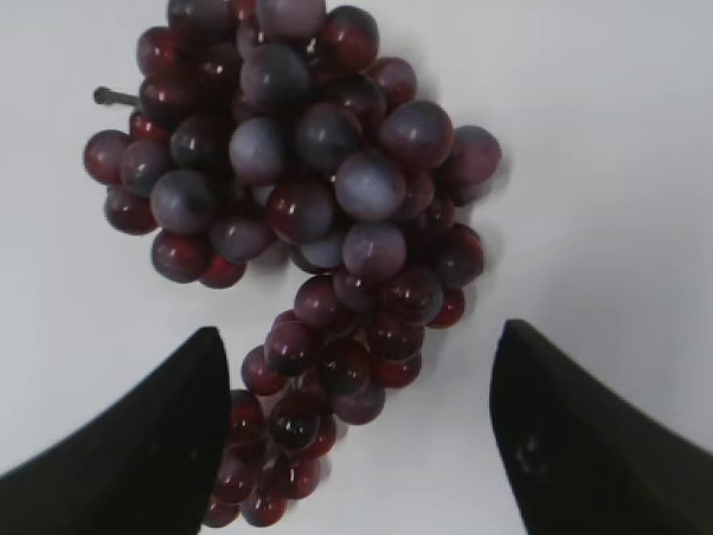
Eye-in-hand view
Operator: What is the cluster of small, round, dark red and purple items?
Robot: It appears to be a bunch of grapes, possibly artificial.
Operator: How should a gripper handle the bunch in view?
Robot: It should close gently around the bunch and lift slowly, so that the individual pieces are not crushed or detached.
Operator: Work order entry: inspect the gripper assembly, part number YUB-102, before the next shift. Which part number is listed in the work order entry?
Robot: YUB-102
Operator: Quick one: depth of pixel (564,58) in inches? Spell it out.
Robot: eight inches
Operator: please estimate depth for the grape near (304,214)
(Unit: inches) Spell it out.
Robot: six inches
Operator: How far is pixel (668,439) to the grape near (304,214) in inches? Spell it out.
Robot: four inches
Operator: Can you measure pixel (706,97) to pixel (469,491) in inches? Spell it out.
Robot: six inches
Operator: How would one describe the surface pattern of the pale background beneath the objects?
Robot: The surface is plain and smooth, with no evident pattern.
